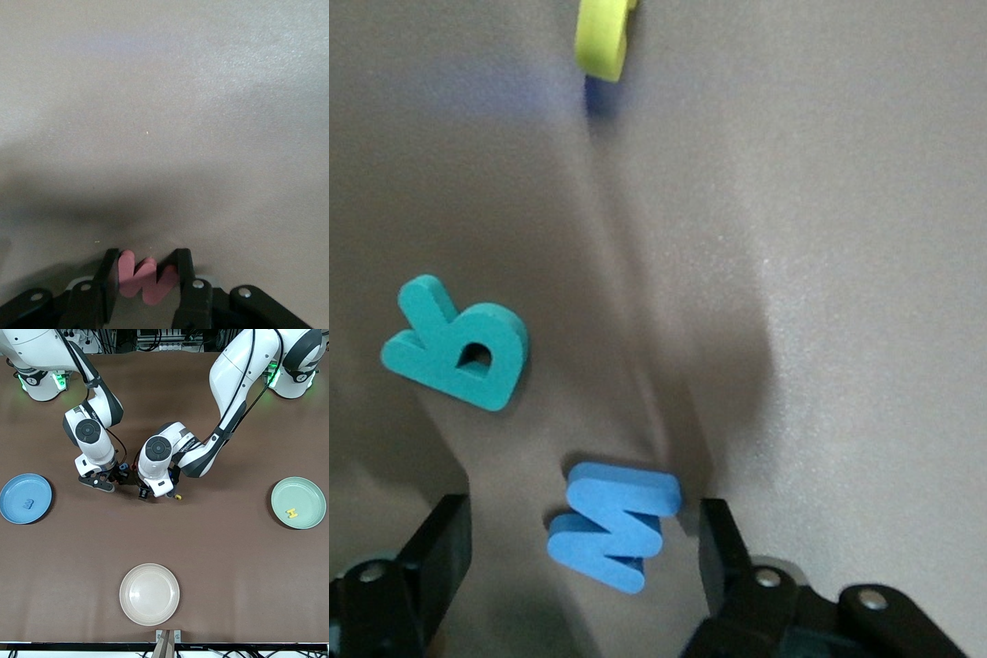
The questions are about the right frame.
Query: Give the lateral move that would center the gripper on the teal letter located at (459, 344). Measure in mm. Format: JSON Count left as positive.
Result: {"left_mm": 29}
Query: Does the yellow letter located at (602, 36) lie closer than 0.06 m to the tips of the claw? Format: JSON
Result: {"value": false}
